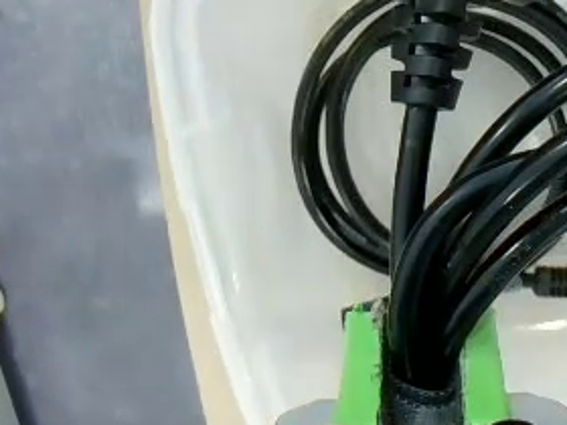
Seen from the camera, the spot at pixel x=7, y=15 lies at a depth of 1.34 meters.
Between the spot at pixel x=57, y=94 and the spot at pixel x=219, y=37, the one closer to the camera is the spot at pixel x=219, y=37.
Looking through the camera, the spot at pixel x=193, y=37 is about 0.22 meters away.
